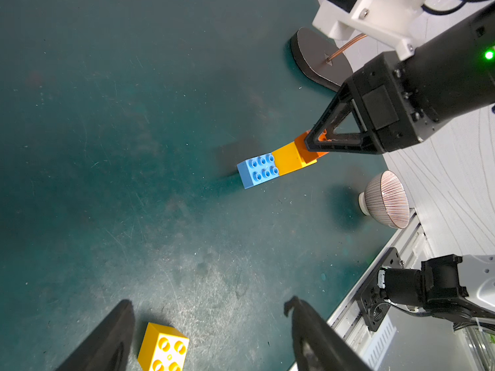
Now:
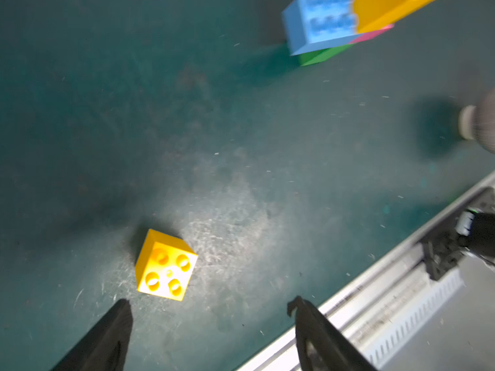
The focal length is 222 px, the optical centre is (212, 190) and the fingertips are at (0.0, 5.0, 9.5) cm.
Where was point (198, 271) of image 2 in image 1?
[188, 353]
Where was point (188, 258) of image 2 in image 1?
[183, 342]
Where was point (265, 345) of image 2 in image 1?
out of view
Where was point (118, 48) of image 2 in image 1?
[126, 191]
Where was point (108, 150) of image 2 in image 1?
[118, 263]
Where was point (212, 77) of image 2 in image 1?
[188, 200]
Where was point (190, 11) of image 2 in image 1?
[172, 161]
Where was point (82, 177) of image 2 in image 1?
[99, 288]
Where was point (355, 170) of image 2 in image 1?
[295, 250]
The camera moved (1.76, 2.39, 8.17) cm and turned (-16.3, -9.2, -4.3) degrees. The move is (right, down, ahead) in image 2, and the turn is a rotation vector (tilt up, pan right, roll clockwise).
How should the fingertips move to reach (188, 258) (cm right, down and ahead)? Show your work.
Same point in image 1: (183, 342)
Lens distortion: small
With the camera's turn undone = (183, 342) rotated by (16.3, 9.2, 4.3) degrees = (213, 261)
Parallax in x = 213 − 188 = 25 px
Pixels from centre = 213 − 212 = 1 px
Depth = (focal length × move right − pixels from centre × move ahead) ÷ parallax = (222 × 1.76 − 1 × 8.17) ÷ 25 = (390.72 − 8.17) ÷ 25 = 382.55 ÷ 25 = 15.3 cm
Right of the camera ≈ -1.6 cm
Down from the camera ≈ 4.4 cm
Offset = (right, down, depth) − fingertips = (-1.6, 4.4, 15.3) − (0.0, 5.0, 9.5) = (-1.6, -0.6, 5.8) cm
Between the fingers? no
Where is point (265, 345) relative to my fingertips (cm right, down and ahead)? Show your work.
Same point in image 1: out of view, so can't triangulate
Estimated depth ≈ 22.7 cm
Right of the camera ≈ 5.4 cm
Down from the camera ≈ 14.9 cm
Offset = (right, down, depth) − fingertips = (5.4, 14.9, 22.7) − (0.0, 5.0, 9.5) = (5.4, 9.9, 13.2) cm
Between the fingers? no
